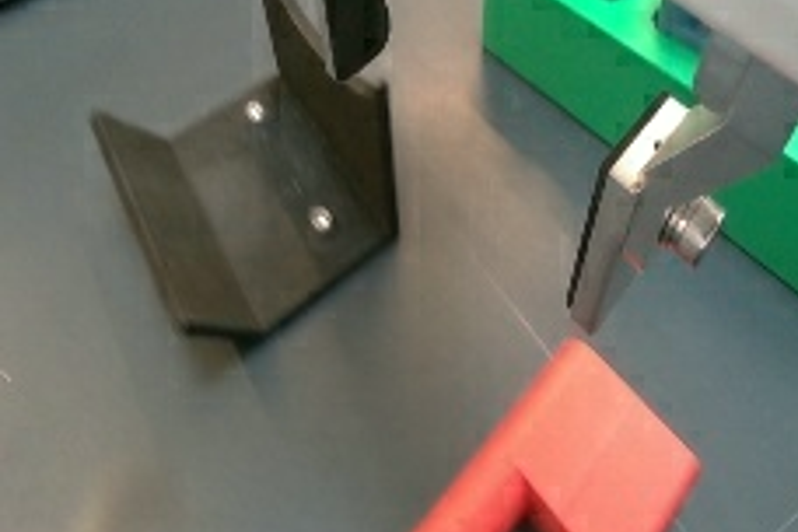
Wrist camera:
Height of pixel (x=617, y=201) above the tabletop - 136 mm
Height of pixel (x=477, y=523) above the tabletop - 23 mm
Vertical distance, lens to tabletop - 220 mm
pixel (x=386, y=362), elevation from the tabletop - 0 mm
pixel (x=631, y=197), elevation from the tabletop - 139 mm
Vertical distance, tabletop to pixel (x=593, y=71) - 29 mm
